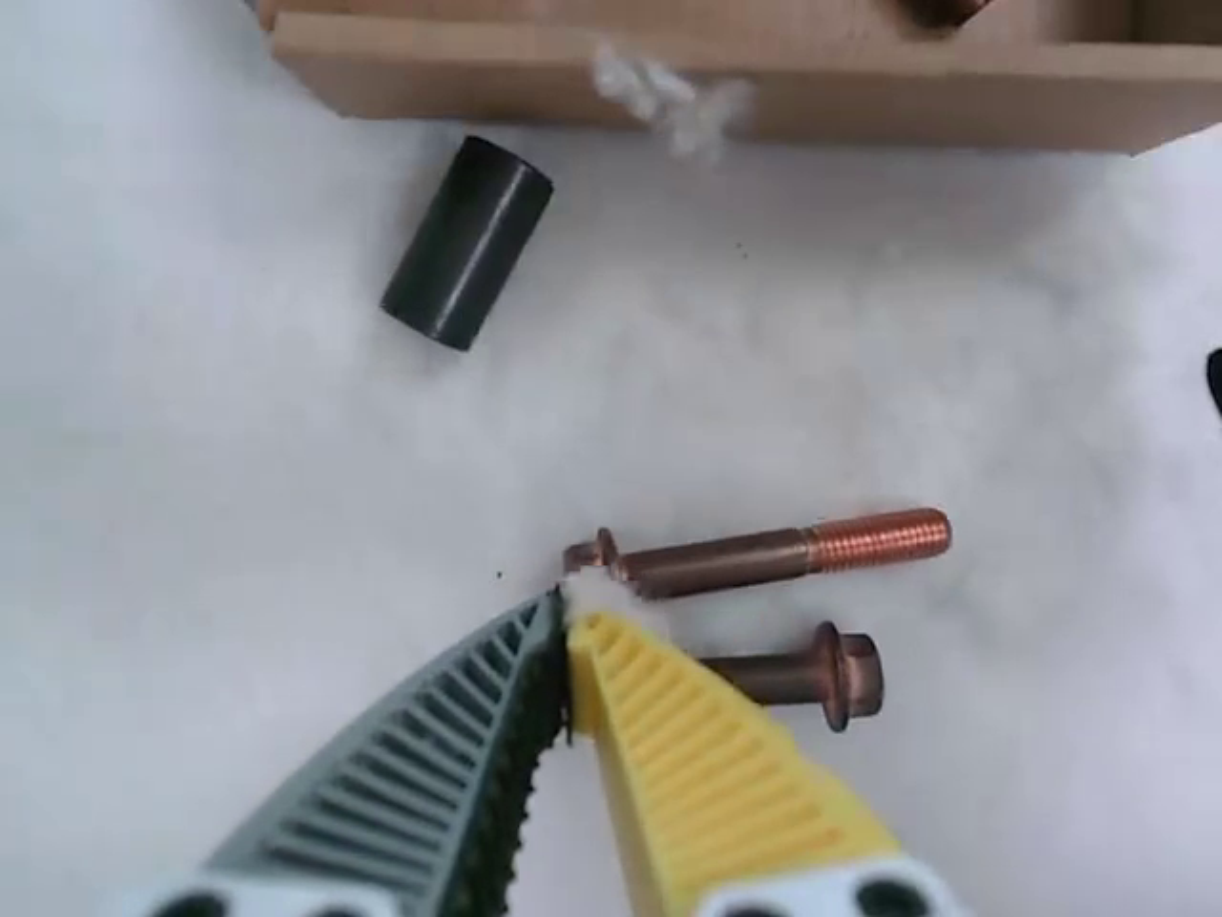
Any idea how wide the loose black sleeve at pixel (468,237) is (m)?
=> I'd say 0.019 m.
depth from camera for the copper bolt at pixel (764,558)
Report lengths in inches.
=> Around 6.7 in.
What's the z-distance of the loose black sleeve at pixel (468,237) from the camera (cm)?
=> I'd say 15.6 cm.
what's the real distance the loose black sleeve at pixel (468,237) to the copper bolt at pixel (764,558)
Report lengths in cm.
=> Best guess: 8.3 cm.
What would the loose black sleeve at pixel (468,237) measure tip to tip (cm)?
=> My estimate is 3.6 cm.
